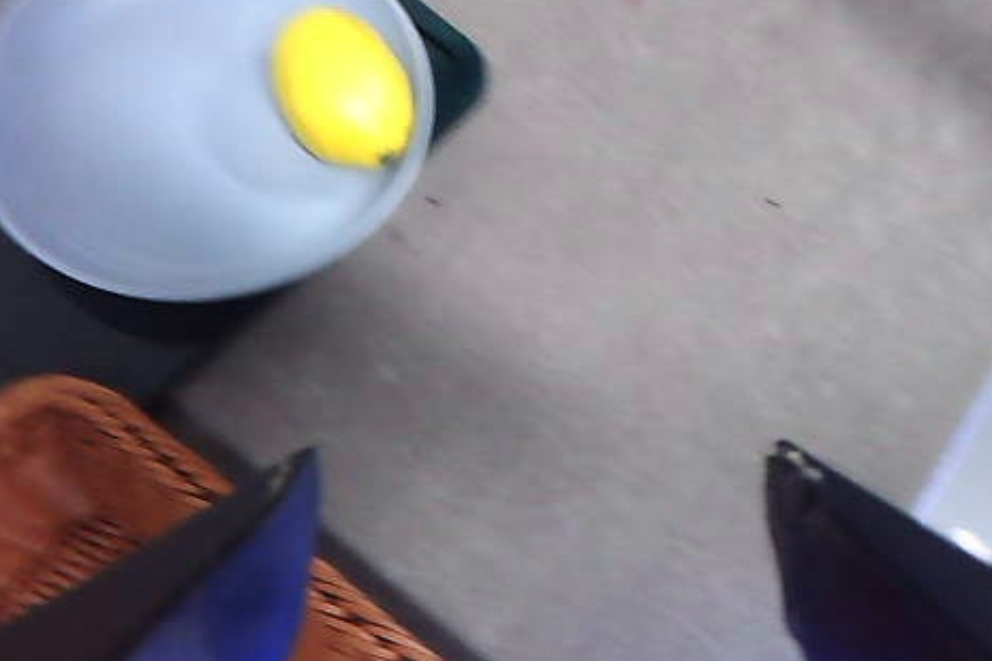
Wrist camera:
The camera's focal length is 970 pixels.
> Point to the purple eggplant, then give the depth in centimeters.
purple eggplant not visible
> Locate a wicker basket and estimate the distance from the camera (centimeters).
column 39, row 475, 36.9 cm
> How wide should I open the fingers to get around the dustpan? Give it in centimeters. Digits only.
no dustpan in this image
